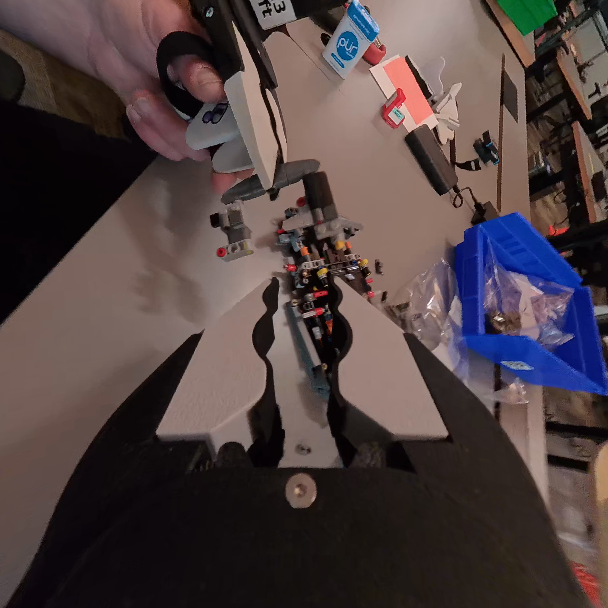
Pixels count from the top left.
### How much distance lies between pixel (268, 131) and pixel (510, 221), point to point (cm)? No need to be exact.
44 cm

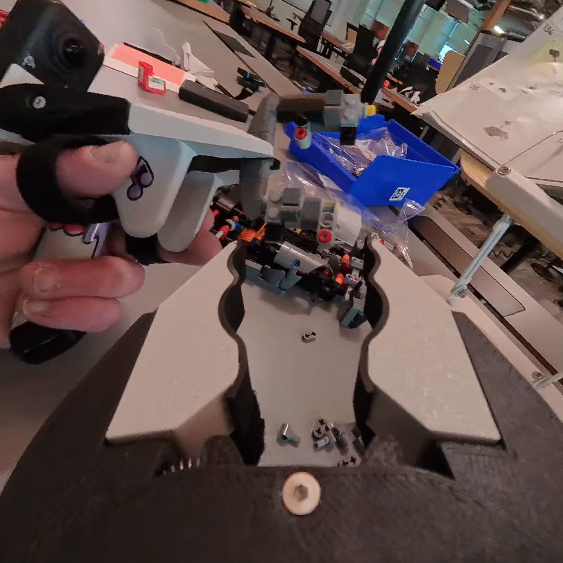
### How much distance lies between pixel (107, 101) and pixel (449, 255), point to point (cm)? No need to be exact.
56 cm

